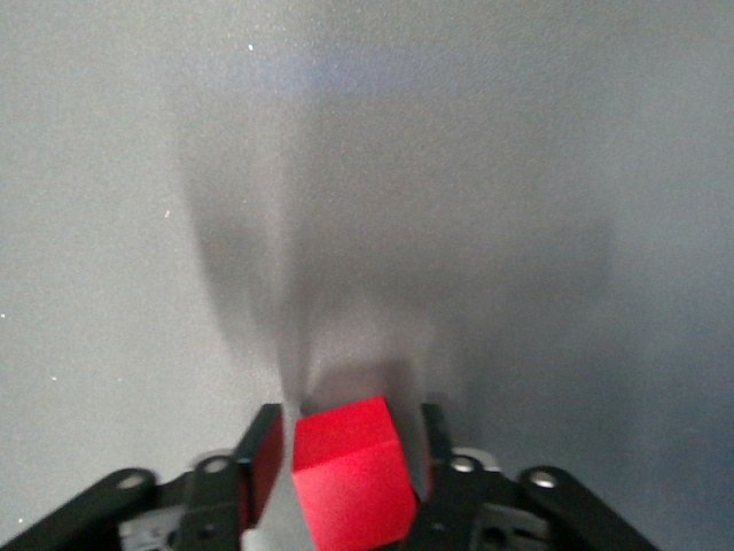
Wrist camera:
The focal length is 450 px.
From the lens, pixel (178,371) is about 0.164 m away.
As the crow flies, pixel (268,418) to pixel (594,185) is 0.135 m.
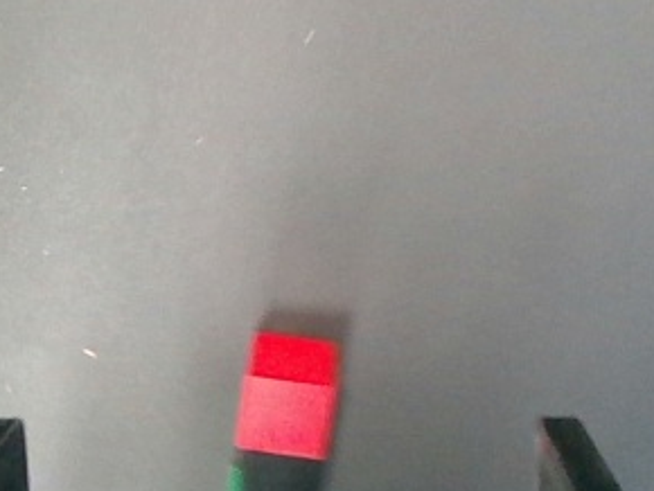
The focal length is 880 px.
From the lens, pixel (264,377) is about 0.341 m away.
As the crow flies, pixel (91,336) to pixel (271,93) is 0.127 m.
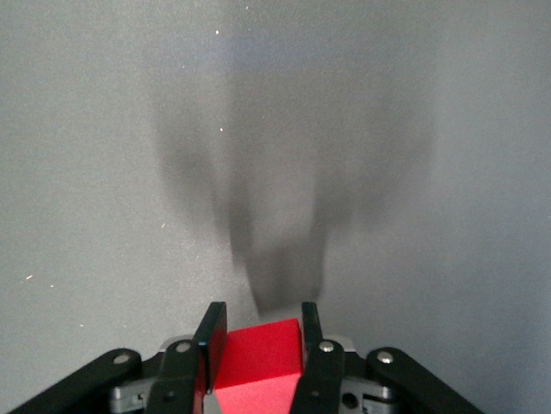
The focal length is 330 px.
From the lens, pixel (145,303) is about 0.189 m away.
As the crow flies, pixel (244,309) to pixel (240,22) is 0.152 m.
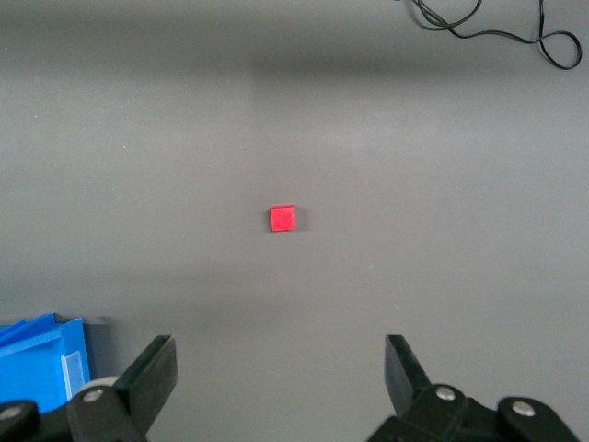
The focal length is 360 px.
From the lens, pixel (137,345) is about 0.632 m away.
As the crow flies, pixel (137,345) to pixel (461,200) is 0.618 m.
